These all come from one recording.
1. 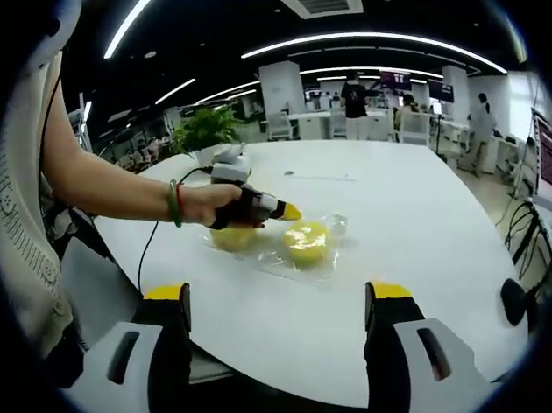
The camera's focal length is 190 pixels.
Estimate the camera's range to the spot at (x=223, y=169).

approximately 30.1 cm

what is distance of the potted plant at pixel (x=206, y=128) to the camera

approximately 76.8 cm

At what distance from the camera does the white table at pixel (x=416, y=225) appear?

approximately 32.3 cm

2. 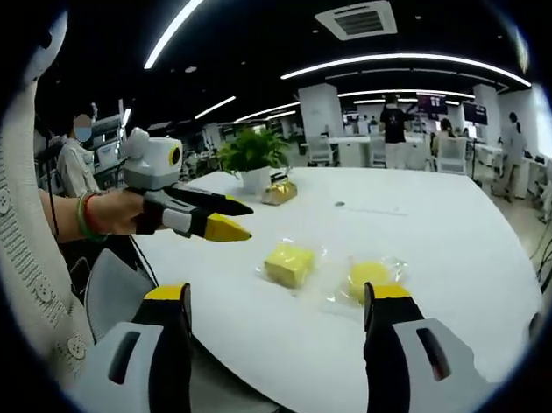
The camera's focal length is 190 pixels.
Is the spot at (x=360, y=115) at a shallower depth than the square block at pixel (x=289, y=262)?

no

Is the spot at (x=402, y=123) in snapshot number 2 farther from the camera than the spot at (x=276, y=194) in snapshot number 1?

yes

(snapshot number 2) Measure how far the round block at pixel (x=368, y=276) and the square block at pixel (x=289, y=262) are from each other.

approximately 15.3 cm

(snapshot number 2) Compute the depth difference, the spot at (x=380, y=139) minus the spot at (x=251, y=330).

approximately 233.1 cm

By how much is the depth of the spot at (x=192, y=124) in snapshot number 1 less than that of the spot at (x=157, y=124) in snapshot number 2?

355.6 cm

